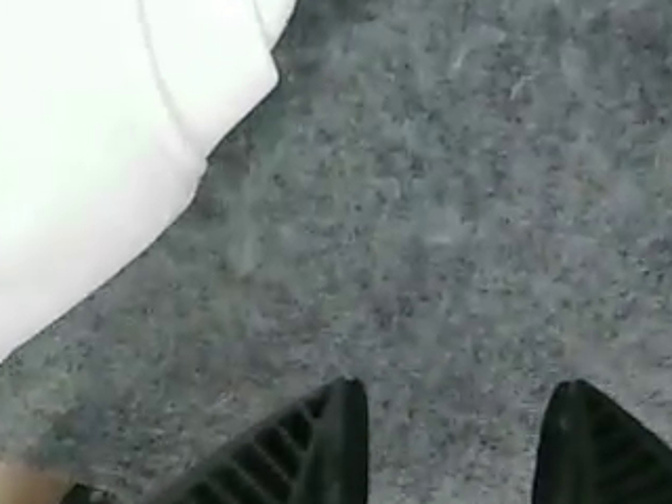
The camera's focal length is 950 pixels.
Q1. nearer the camera? the spot at (607, 418) or the spot at (670, 190)
A) the spot at (670, 190)
B) the spot at (607, 418)
A1. B

Q2. nearer the camera? the spot at (542, 288) or the spot at (93, 481)
A) the spot at (93, 481)
B) the spot at (542, 288)
A2. B

Q3. What is the depth value of the spot at (114, 322)?
A) 0.369 metres
B) 0.118 metres
C) 0.209 metres
A3. C

Q4. How far off is the spot at (656, 322) from whoever took this picture?
A) 0.197 metres
B) 0.356 metres
A4. A

